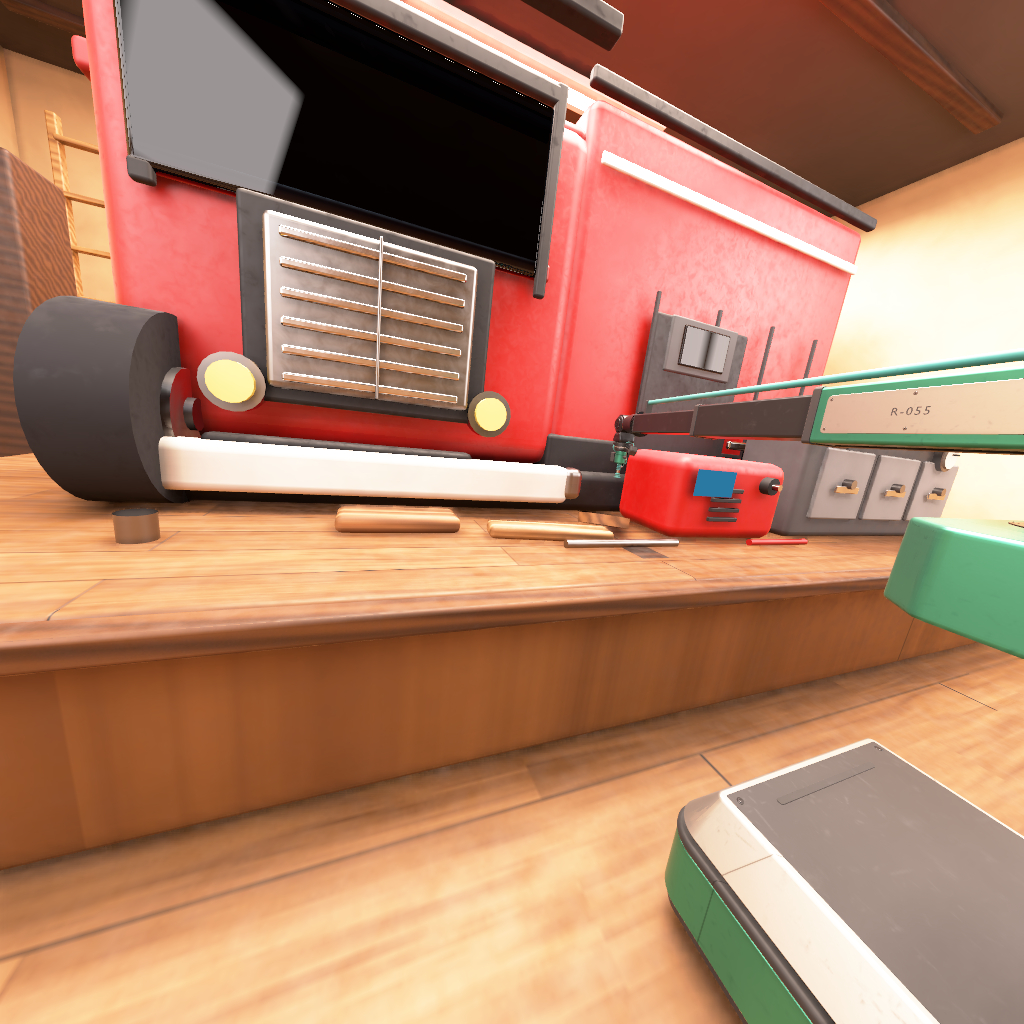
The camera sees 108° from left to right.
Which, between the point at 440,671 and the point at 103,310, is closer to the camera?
the point at 440,671

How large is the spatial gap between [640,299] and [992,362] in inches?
49.30

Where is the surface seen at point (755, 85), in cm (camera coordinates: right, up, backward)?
(159.7, 279.7, -243.9)

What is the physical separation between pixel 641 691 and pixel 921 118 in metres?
4.286

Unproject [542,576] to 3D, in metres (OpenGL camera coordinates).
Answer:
(0.070, -0.148, -0.854)

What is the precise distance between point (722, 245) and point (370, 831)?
7.425 feet

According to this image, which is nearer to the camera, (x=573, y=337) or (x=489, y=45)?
(x=573, y=337)

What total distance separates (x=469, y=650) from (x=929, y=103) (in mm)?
4402

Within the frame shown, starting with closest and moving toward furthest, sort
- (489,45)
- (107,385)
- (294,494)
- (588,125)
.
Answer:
(107,385)
(294,494)
(588,125)
(489,45)

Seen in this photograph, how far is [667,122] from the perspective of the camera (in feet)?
4.501

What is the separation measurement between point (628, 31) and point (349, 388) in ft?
9.709

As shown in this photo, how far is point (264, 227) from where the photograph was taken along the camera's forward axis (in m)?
0.958

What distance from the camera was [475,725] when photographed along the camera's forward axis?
32.04 inches

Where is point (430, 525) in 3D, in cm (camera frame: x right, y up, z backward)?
(-23.2, -3.8, -105.9)

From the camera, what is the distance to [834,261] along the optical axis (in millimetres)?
1794

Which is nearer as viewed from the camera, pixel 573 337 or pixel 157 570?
pixel 157 570

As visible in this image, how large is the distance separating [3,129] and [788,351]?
5.736m

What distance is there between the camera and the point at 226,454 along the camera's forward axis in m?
1.005

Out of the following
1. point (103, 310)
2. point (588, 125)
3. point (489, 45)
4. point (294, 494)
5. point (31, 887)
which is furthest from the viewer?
point (489, 45)

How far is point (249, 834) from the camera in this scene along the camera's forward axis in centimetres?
65.2

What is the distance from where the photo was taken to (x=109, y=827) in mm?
601

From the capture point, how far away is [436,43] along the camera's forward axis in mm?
1040

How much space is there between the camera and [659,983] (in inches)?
20.81
